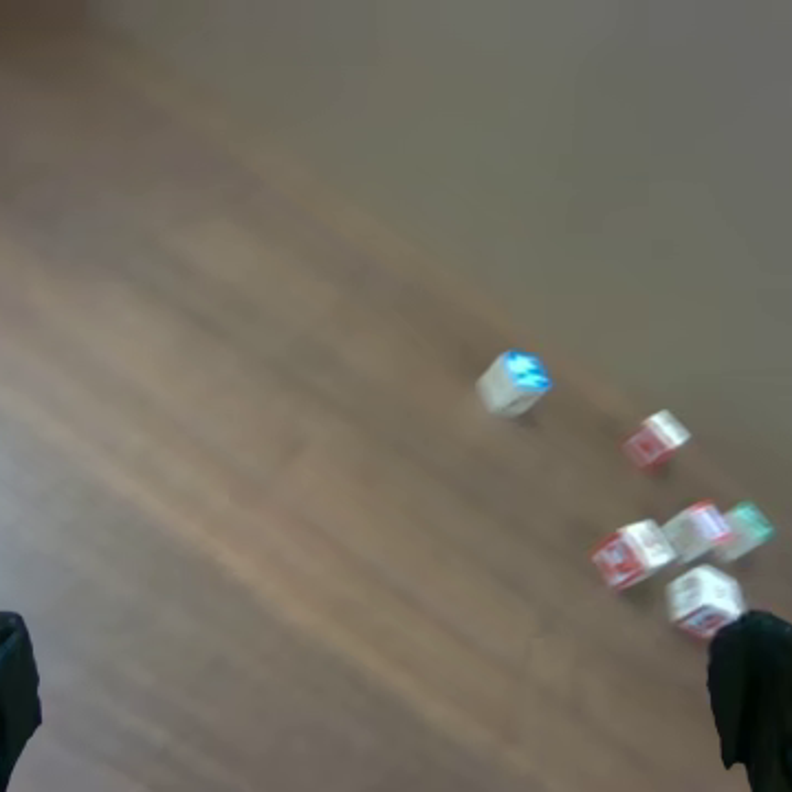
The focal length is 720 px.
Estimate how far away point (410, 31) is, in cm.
54.2
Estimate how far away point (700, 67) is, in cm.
49.3
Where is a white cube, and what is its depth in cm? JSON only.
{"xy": [705, 603], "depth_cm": 44.4}
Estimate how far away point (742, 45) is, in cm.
47.8
